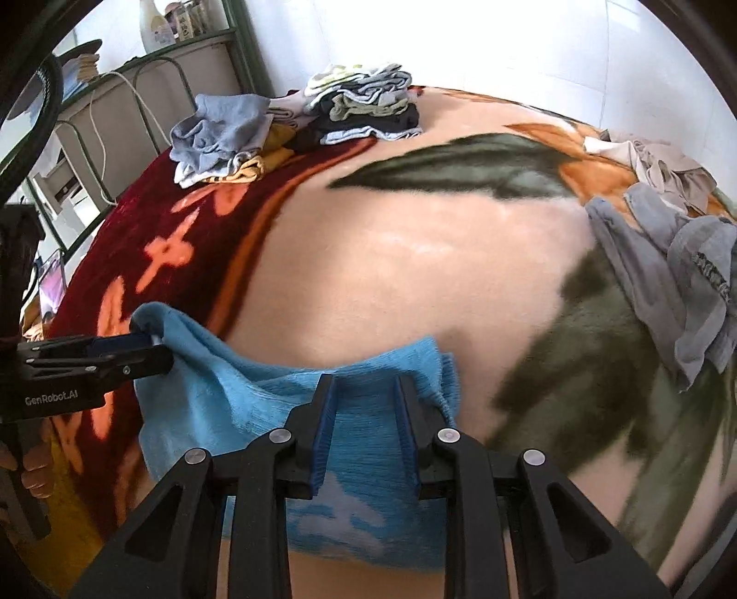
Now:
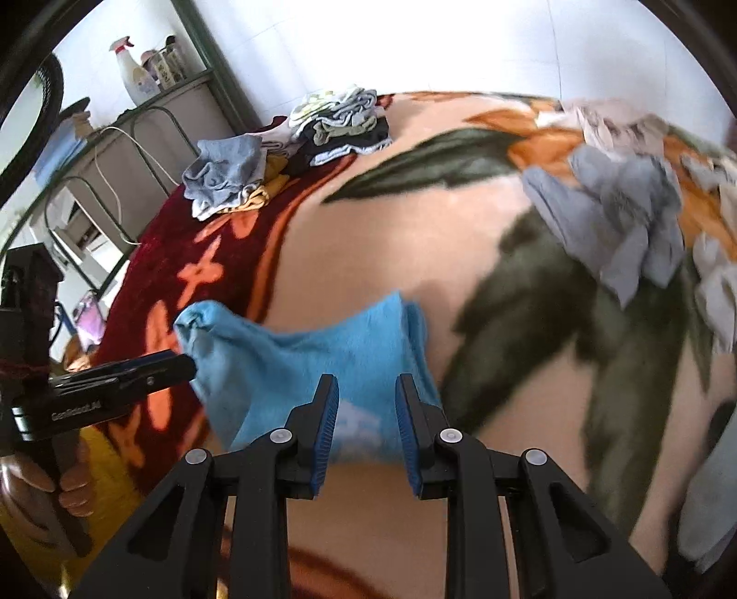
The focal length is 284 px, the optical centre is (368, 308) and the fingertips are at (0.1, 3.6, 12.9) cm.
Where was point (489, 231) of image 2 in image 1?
[549, 266]
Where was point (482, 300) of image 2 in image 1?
[539, 365]
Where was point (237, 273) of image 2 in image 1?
[208, 260]
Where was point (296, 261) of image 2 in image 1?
[283, 258]
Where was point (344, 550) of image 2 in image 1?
out of view
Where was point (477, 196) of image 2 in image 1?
[533, 216]
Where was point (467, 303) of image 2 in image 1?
[520, 366]
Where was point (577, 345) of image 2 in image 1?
[630, 436]
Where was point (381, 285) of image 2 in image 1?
[399, 316]
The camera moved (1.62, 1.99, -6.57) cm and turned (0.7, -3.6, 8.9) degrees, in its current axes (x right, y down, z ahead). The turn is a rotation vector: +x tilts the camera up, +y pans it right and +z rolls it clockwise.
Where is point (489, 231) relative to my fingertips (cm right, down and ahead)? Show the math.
Match in image 1: (549, 266)
Lens distortion: too large to triangulate
Depth by eye ≈ 19.8 cm
Right of the camera ≈ 9.3 cm
Down from the camera ≈ -5.9 cm
From the fingertips = (right, down, depth) - fingertips = (9.3, -5.9, 19.8) - (0.1, 3.6, 12.9) = (9.2, -9.5, 6.9) cm
If I closed now, would that point be between the fingertips? no
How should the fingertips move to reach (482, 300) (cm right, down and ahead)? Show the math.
Match in image 1: (539, 365)
Lens distortion: too large to triangulate
Depth by eye ≈ 17.6 cm
Right of the camera ≈ 7.5 cm
Down from the camera ≈ -0.5 cm
From the fingertips = (right, down, depth) - fingertips = (7.5, -0.5, 17.6) - (0.1, 3.6, 12.9) = (7.4, -4.1, 4.7) cm
If I closed now, would that point be between the fingertips? no
